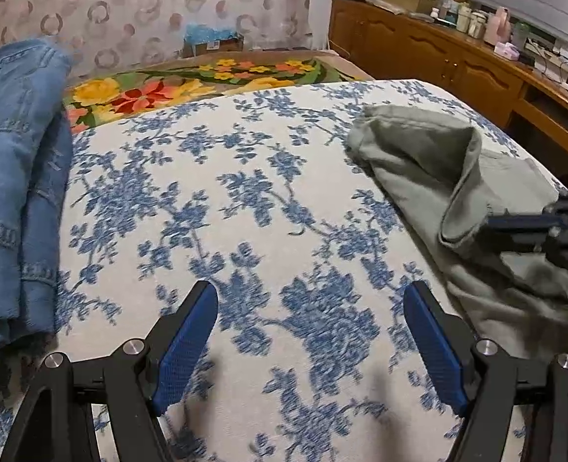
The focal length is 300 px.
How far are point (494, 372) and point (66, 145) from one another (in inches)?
12.81

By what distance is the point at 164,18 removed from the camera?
1416 millimetres

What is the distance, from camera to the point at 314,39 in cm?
189.1

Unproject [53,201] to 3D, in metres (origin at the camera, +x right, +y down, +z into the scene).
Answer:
(-0.169, -0.017, 0.175)

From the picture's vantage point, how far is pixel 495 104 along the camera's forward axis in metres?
1.010

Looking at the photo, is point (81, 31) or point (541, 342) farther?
point (81, 31)

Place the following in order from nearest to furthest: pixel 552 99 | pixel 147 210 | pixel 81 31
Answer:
1. pixel 147 210
2. pixel 552 99
3. pixel 81 31

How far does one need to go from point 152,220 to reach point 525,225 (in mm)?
244

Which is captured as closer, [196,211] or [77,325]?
[77,325]

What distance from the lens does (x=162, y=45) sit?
1.533m

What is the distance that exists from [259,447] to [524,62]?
1733 millimetres

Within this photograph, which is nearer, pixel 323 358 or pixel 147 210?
pixel 323 358

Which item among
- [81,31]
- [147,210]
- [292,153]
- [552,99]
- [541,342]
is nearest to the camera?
[541,342]

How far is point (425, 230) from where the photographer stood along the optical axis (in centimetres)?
18.9

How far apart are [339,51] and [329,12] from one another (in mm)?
320

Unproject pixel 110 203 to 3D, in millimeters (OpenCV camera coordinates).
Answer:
(-131, -18, 202)

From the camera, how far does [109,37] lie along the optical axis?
1.334 m

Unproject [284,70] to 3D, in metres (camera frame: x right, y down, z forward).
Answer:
(-0.007, -0.626, 1.077)

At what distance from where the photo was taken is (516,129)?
3.384 ft

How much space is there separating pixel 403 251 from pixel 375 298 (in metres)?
0.043

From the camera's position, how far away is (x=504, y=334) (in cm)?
14.0

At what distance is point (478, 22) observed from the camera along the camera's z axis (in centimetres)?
109.6

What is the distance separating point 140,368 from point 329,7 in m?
2.357
